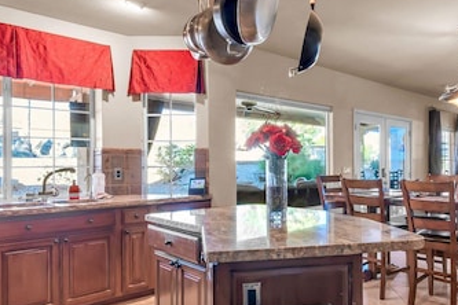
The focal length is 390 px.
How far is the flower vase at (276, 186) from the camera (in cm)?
208.4
